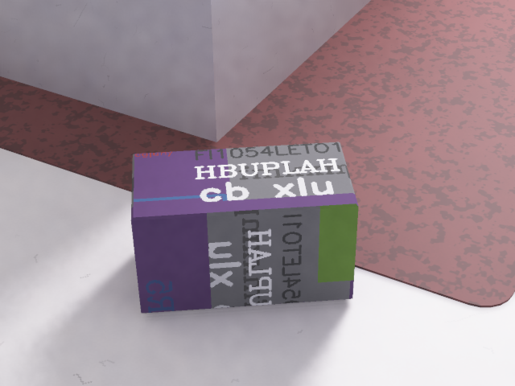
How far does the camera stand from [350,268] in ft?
1.173

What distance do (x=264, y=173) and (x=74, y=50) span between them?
15.9 cm

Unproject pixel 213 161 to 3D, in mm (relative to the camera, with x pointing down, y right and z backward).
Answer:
(-12, -16, -363)

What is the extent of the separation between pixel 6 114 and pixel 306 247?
200mm

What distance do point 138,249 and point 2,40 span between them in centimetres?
20.0

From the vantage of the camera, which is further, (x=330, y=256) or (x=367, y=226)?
(x=367, y=226)

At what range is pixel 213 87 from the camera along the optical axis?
0.439 meters

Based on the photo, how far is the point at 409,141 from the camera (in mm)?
455

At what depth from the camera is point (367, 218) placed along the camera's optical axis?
16.05 inches

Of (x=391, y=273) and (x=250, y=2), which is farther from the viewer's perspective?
(x=250, y=2)

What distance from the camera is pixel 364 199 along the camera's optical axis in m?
0.418

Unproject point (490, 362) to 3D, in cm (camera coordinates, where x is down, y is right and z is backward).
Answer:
(5.9, 8.2, -34.2)

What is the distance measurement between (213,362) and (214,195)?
59 mm

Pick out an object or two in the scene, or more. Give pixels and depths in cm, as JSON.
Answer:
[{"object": "box", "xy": [243, 227], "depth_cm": 34.2}]

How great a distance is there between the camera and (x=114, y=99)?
0.475 m

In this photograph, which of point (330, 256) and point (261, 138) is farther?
point (261, 138)

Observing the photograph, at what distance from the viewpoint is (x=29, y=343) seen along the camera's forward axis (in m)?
0.351

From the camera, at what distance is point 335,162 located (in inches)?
14.23
